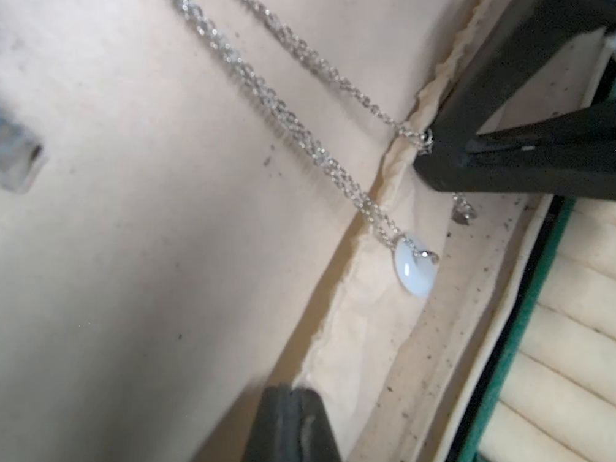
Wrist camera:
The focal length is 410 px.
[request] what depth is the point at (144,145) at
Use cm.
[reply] The camera is 7.0 cm from the point at (144,145).
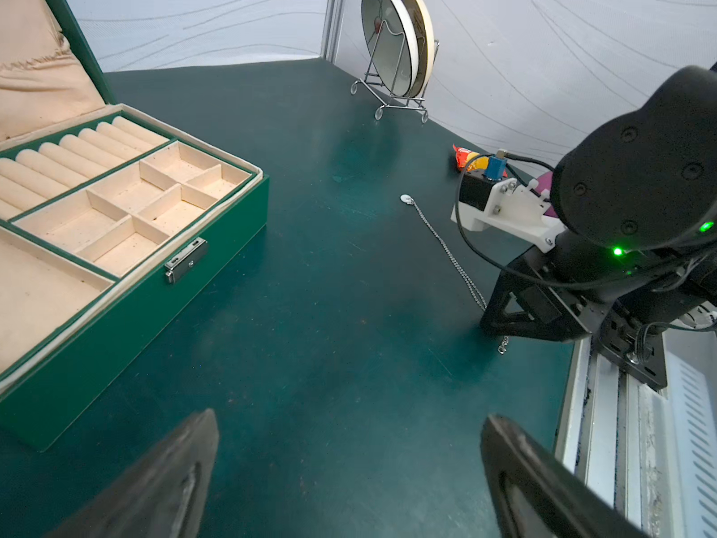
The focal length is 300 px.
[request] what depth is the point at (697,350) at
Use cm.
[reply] The camera is 36.9 cm from the point at (697,350).
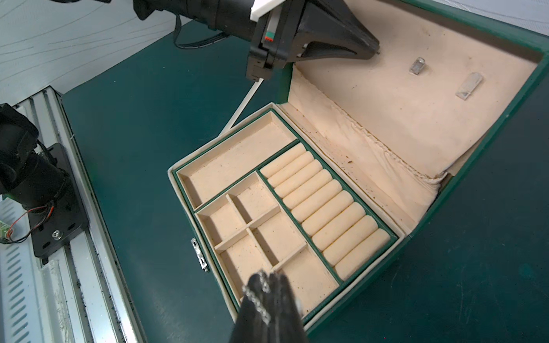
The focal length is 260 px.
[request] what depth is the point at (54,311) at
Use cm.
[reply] The camera is 32.1 cm from the point at (54,311).
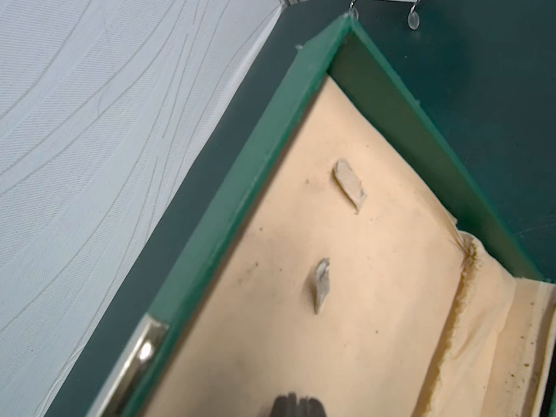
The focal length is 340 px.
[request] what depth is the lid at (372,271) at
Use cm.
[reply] The camera is 12.5 cm from the lid at (372,271).
